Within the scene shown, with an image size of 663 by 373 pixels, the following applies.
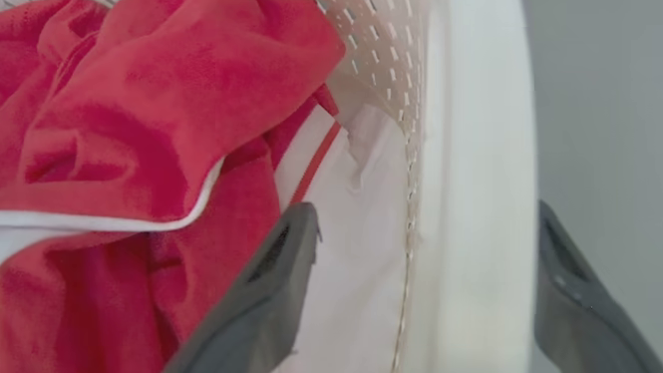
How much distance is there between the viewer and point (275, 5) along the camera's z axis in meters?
0.159

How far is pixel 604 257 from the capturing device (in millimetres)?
207

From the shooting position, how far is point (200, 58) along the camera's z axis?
0.136 m

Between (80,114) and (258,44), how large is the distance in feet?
0.160

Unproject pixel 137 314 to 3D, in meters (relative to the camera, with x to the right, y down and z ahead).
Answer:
(-0.053, 0.035, 0.150)

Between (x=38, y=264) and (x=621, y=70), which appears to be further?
(x=621, y=70)

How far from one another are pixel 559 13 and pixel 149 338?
0.215 meters

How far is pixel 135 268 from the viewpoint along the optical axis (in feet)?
0.493

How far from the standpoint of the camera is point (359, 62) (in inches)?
6.93

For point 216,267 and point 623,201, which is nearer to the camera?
point 216,267

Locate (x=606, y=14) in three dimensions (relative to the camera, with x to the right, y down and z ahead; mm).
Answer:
(133, -82, 214)

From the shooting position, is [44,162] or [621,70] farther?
[621,70]

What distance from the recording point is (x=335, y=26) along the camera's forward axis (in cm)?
16.5

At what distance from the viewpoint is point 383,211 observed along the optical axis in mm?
181

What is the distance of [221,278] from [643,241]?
0.178 meters

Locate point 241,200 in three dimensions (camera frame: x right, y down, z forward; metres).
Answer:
(-0.026, 0.004, 0.153)

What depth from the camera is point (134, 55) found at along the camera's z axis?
0.441 feet

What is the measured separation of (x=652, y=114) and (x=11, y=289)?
24.3 cm

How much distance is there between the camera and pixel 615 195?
20.7 centimetres

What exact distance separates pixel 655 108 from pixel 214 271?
0.657ft

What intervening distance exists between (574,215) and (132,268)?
0.571 feet
